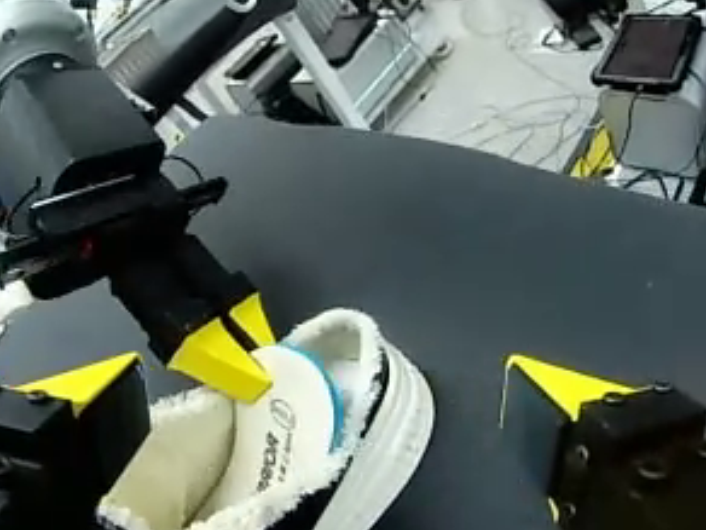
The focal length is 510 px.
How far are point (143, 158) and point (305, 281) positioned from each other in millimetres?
141

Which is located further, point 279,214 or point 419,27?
point 419,27

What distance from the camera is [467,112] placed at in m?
1.658

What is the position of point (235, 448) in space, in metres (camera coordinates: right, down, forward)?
(-0.049, 0.081, 0.207)

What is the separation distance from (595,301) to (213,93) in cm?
227.0

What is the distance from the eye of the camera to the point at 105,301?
46.0 centimetres

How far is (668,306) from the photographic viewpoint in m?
0.193

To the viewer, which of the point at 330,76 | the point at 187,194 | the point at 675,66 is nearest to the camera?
the point at 187,194

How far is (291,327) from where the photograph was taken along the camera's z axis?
309mm

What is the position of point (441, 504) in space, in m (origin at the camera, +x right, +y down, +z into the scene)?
(0.037, 0.102, 0.197)

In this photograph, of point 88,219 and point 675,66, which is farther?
point 675,66

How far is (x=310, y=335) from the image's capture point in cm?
23.4

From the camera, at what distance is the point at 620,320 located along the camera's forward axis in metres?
0.204

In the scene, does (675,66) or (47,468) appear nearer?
(47,468)

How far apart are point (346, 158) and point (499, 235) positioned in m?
0.163

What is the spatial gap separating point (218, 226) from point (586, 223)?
300 millimetres

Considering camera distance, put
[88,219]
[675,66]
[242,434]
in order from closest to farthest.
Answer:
[88,219]
[242,434]
[675,66]

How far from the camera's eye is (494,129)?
5.022 feet

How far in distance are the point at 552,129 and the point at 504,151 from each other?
16.3 cm

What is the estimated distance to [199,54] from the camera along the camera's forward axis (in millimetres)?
1144

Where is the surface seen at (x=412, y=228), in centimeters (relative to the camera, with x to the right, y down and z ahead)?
(3.6, -2.2, 30.9)

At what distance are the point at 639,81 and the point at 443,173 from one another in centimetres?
72.9

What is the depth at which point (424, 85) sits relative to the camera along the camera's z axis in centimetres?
189.4
